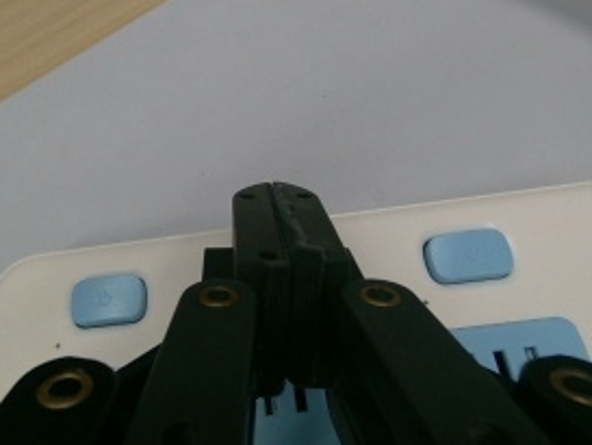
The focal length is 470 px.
(1) Is the spot at pixel x=415, y=48 nearer to the camera than the spot at pixel x=265, y=398, or the other way round?
Solution: The spot at pixel x=265, y=398, by the look of it.
(2) Is the spot at pixel x=204, y=302 nearer to the camera than the spot at pixel x=150, y=252, or the other way round?
Solution: The spot at pixel x=204, y=302, by the look of it.
(3) Is the spot at pixel x=194, y=320 nearer to the camera than the spot at pixel x=57, y=350, or the other way round?
Solution: The spot at pixel x=194, y=320, by the look of it.
(4) distance camera the spot at pixel x=235, y=61
(Unit: cm) Round it.
Solution: Roughly 18 cm.
(5) Straight-line distance, the spot at pixel x=194, y=320 to the spot at pixel x=235, y=61? (Unit: cm) Round it.
Solution: The distance is about 14 cm.
(6) How long would a straight line from the spot at pixel x=265, y=398 to the spot at pixel x=57, y=350 be? (Unit: cm) Round it.
Solution: 5 cm or so.
